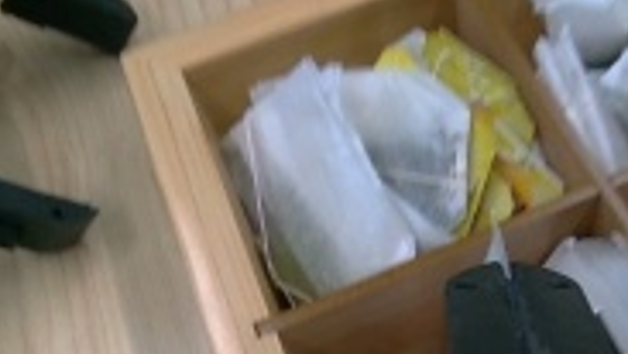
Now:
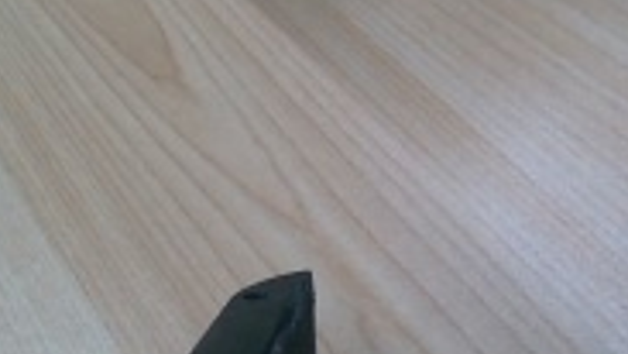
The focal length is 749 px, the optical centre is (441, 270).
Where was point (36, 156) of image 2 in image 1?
out of view
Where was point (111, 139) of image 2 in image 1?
out of view
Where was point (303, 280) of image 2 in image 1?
on the gripper
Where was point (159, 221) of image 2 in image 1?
out of view
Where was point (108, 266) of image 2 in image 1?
out of view
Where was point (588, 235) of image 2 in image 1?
out of view
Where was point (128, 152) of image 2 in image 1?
out of view
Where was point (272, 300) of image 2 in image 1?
on the gripper
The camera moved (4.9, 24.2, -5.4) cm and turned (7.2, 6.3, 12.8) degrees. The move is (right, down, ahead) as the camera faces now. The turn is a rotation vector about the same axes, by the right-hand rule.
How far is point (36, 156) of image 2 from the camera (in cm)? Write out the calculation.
In image 1: out of view, so can't triangulate
Depth: about 15.3 cm
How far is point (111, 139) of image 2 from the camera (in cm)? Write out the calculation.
In image 1: out of view, so can't triangulate
Depth: about 15.3 cm
